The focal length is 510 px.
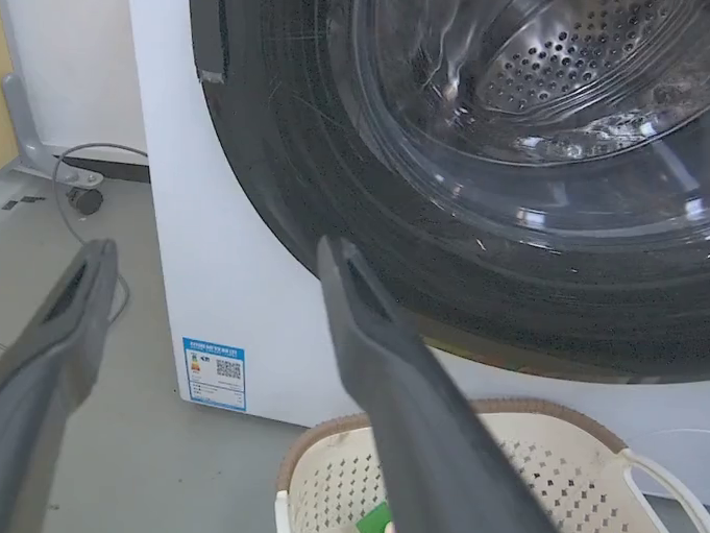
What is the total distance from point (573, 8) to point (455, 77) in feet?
0.279

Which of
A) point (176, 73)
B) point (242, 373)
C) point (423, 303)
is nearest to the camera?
point (176, 73)

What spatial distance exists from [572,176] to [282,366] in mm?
319

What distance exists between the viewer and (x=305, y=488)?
48.2 centimetres

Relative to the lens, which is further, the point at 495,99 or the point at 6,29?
the point at 6,29

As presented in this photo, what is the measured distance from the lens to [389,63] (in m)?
0.375

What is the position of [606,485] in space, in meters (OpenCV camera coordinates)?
(0.208, 0.185, 0.503)

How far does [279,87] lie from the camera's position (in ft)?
1.109

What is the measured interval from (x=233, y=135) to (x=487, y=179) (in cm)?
20.5

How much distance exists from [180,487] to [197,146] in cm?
39.6

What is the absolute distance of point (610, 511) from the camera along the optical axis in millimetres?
499

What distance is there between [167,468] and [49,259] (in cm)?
49.2

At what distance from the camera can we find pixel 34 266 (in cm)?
82.1

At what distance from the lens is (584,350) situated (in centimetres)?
43.3

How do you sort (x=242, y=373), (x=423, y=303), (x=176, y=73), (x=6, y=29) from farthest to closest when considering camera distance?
(x=6, y=29)
(x=242, y=373)
(x=423, y=303)
(x=176, y=73)

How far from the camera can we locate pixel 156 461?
0.585 metres

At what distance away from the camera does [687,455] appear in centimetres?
56.1

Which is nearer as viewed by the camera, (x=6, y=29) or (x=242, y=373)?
(x=242, y=373)

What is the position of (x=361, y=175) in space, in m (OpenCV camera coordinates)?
(0.004, -0.067, 0.388)

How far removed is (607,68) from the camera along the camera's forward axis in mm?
392

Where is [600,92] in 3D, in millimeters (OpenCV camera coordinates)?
(172, -125, 401)

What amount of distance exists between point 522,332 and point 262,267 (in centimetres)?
21.4

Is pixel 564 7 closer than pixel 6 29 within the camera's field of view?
Yes
